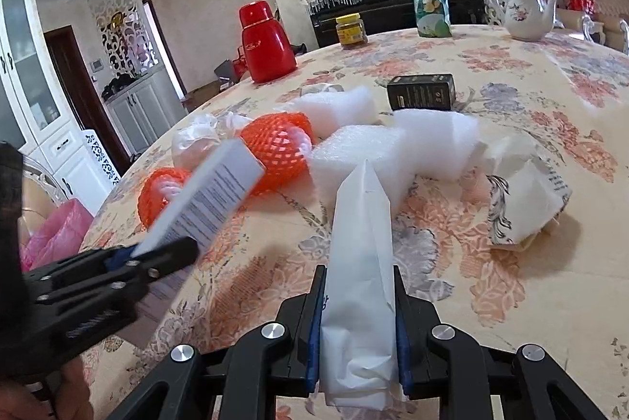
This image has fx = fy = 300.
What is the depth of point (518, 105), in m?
0.332
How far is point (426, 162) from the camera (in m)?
0.243
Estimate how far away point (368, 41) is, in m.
0.886
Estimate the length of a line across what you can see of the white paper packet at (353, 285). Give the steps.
True size ≈ 2.2 cm
Opposite edges: (325, 287), (394, 284)
Apparent size = √((394 - 325)² + (287 - 284)²) = 69 px
